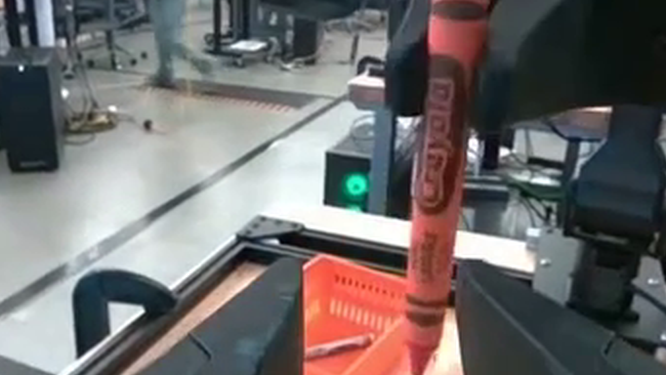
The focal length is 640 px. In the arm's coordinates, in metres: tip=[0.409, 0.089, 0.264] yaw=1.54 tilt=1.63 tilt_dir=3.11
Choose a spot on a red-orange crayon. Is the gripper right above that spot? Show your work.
Red-orange crayon: pixel (434, 118)
Spot straight below the gripper: (388, 291)
Error right in the picture ≈ 0.005 m
Error up in the picture ≈ 0.001 m
Picture right, in the arm's axes = (cos(yaw), sin(yaw)) = (cos(1.54), sin(1.54)) = (0.031, 1.000)
Picture up, in the arm's axes = (-sin(yaw), cos(yaw)) = (-1.000, 0.031)
Move = error right × picture right + error up × picture up = 0.005 × (0.031, 1.000) + 0.001 × (-1.000, 0.031) = (-0.001, 0.005) m
New position = tip + move = (0.409, 0.089) + (-0.001, 0.005) = (0.408, 0.094) m
Length of the move = √((-0.001)² + 0.005²) = 0.005 m
Lined up (within 0.02 m)? 0.005 < 0.02, so yes
